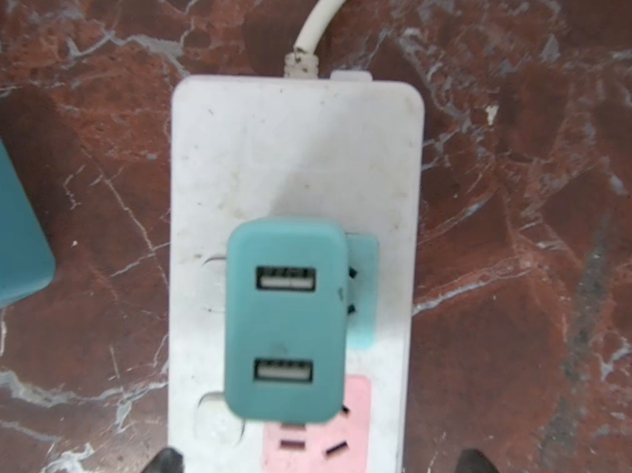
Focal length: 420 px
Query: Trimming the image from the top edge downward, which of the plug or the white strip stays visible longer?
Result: the plug
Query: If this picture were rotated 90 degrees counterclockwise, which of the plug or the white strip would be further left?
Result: the white strip
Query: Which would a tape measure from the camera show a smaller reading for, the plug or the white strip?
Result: the plug
